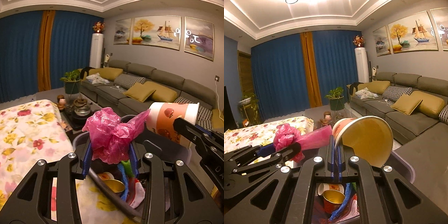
Please determine how far apart the crumpled pink plastic bag at (x=111, y=133) and the surface at (x=197, y=141) are. (in cm) Just the number.
=> 8.9
Let me know how far beyond the crumpled pink plastic bag at (x=111, y=133) the kettle at (x=81, y=109) sits along the viewing direction. (in cm) Just the number.
=> 74.1
Guess how far the grey trash bin at (x=186, y=153) is from the lens. (in cm) Just the number.
=> 21.2
For the log: distance between the cup at (x=171, y=119) and the kettle at (x=81, y=109) in cm? Just the number.
=> 78.5
Need depth of the cup at (x=171, y=119) from the camera. (in cm) Just the number.
=> 12.4
